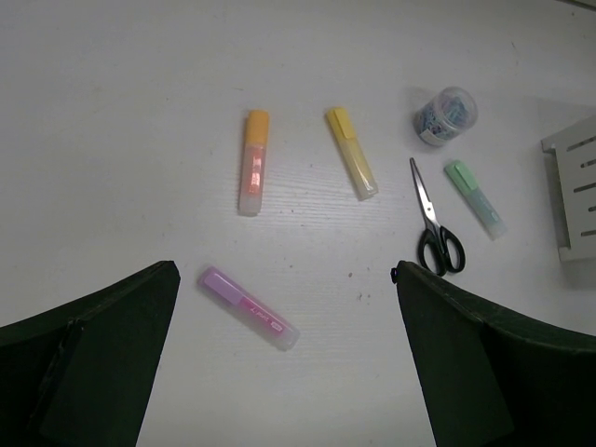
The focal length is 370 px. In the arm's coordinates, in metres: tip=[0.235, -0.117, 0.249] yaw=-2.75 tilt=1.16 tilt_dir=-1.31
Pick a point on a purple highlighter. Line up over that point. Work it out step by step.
Purple highlighter: at (248, 308)
Where the gripper would land: (231, 300)
Offset right in the image ≈ 0.018 m
Offset up in the image ≈ -0.007 m
Image right, in the arm's axes = (cos(yaw), sin(yaw)) = (cos(-2.75), sin(-2.75)) = (-0.924, -0.382)
Image up, in the arm's axes = (-sin(yaw), cos(yaw)) = (0.382, -0.924)
Move = offset right × image right + offset up × image up = 0.018 × (-0.924, -0.382) + (-0.007) × (0.382, -0.924) = (-0.019, 0.000) m
New position = tip + move = (0.235, -0.117) + (-0.019, 0.000) = (0.216, -0.117) m
Length of the move = √((-0.019)² + 0.000²) = 0.019 m
Lined up before moving (within 0.02 m)? 0.019 < 0.02, so yes
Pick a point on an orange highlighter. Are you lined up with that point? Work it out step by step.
Orange highlighter: at (253, 163)
Where the gripper would land: (231, 300)
Offset right in the image ≈ 0.019 m
Offset up in the image ≈ 0.147 m
Image right, in the arm's axes = (cos(yaw), sin(yaw)) = (cos(-2.75), sin(-2.75)) = (-0.924, -0.382)
Image up, in the arm's axes = (-sin(yaw), cos(yaw)) = (0.382, -0.924)
Move = offset right × image right + offset up × image up = 0.019 × (-0.924, -0.382) + 0.147 × (0.382, -0.924) = (0.039, -0.143) m
New position = tip + move = (0.235, -0.117) + (0.039, -0.143) = (0.274, -0.260) m
Length of the move = √(0.039² + (-0.143)²) = 0.148 m
Lined up (within 0.02 m)? 0.148 ≥ 0.02, so no
